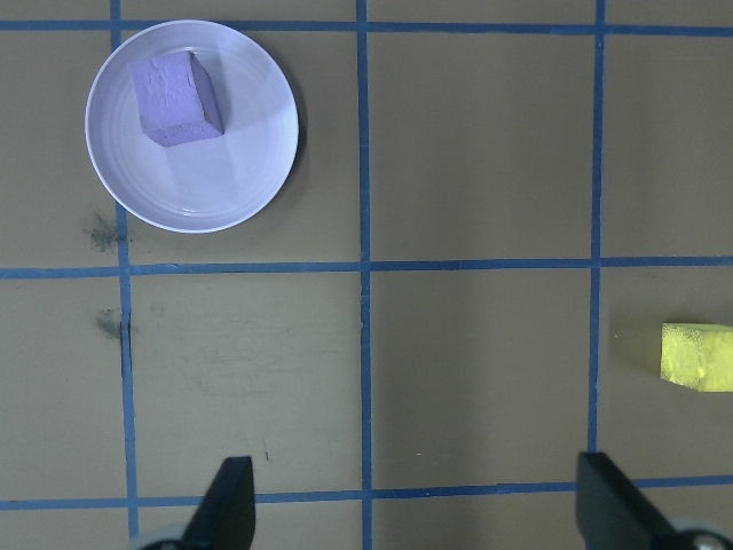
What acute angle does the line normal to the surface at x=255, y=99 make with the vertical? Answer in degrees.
Roughly 8°
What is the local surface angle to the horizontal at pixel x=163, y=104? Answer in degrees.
Roughly 1°
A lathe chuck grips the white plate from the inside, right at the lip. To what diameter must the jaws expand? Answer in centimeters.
Roughly 18.5 centimetres
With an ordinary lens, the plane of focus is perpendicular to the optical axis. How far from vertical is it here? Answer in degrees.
Roughly 86°
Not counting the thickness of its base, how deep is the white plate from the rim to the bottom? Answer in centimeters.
Roughly 2.2 centimetres
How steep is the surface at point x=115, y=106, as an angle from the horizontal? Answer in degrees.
Roughly 29°
